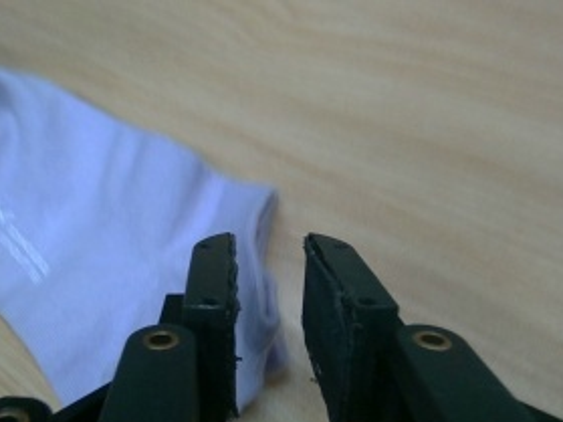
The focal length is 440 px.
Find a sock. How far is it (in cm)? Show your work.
Position in the image: (63, 204)
Edge pixels: (32, 351), (138, 129)
Size in pixels = √((138 - 32)² + (351 - 129)²) = 246 px
Real size ≈ 9.1 cm
Depth = focal length × real size / size in pixels = 440 × 9.1 / 246 = 16.3 cm
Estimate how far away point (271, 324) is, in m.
0.129
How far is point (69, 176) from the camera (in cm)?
17.3
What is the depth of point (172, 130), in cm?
19.1
